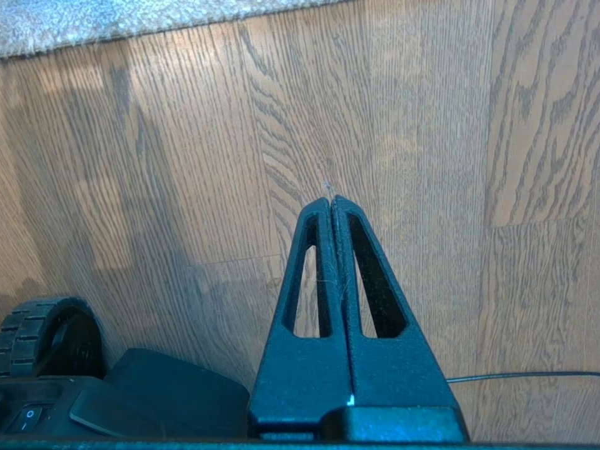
From the camera's point of view, how much farther is the spot at (538, 354) than the spot at (274, 59)?
Answer: 15.1 centimetres
please estimate depth for the spot at (247, 22)
Answer: 39.9 centimetres
Depth reading at the spot at (59, 120)?
Answer: 44.2 centimetres
please estimate depth for the spot at (429, 311)
Answer: 53.5 centimetres
Guess how far the spot at (30, 192) is from the lens.
Answer: 47.7 centimetres
The spot at (454, 215) — depth?
Answer: 47.9 centimetres
Measure the straight-line distance from the spot at (454, 215) to the spot at (30, 192).
Answer: 50.6 centimetres
